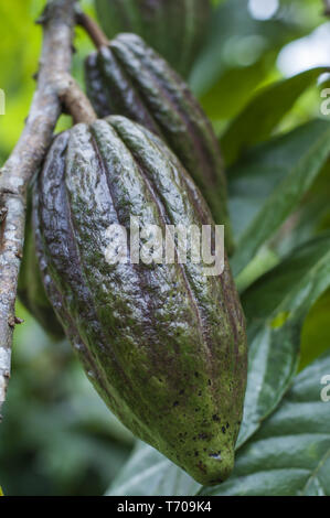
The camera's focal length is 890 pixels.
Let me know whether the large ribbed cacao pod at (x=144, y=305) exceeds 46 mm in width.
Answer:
yes
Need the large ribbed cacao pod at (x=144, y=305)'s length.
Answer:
162 mm
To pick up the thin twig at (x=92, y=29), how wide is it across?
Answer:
8 mm
